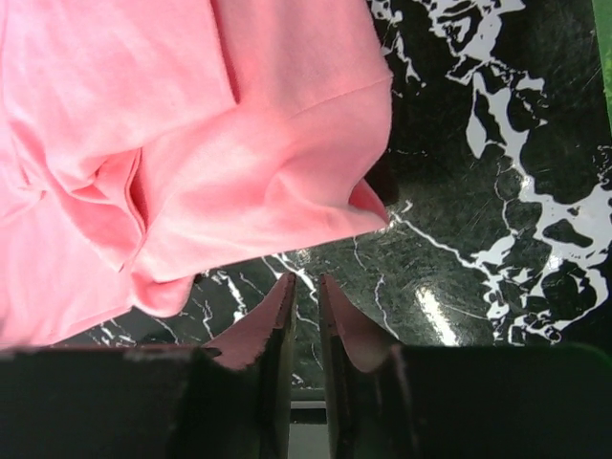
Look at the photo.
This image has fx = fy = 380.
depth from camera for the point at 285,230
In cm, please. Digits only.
17.3
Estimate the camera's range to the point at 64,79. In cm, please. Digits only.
15.9
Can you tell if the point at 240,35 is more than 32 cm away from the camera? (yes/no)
no
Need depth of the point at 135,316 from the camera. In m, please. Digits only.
0.301
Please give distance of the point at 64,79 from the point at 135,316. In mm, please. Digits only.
199
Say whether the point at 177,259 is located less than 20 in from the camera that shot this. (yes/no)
yes
